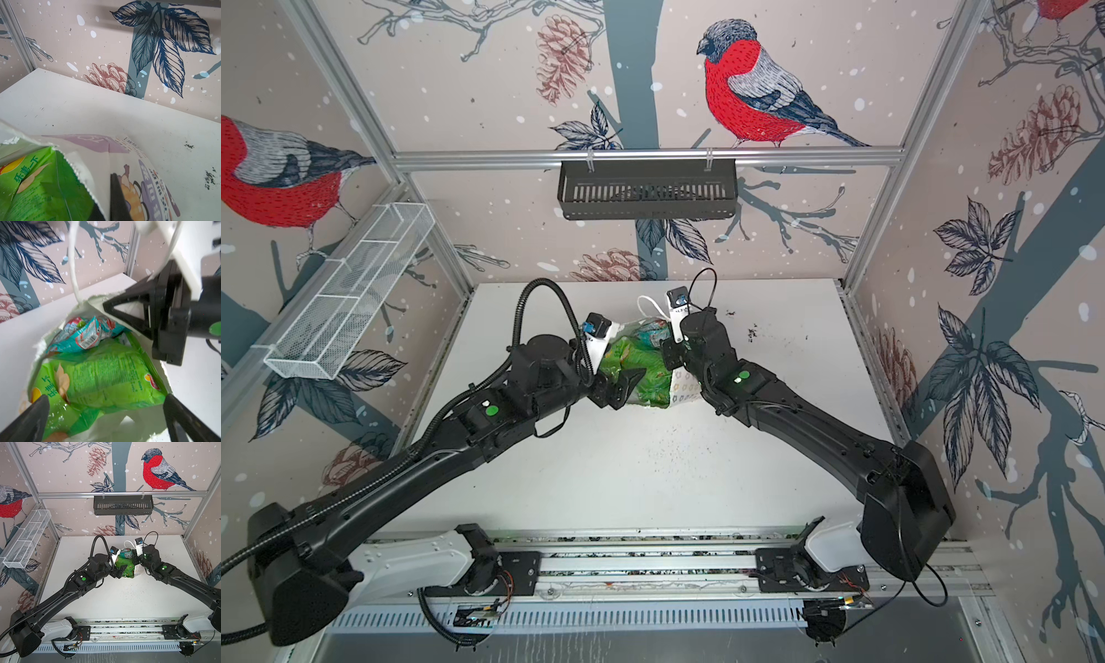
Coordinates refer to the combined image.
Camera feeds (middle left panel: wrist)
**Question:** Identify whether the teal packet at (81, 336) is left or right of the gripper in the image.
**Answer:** I'm going with left.

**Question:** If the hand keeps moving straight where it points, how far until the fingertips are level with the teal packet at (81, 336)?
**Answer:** 128 mm from the fingertips.

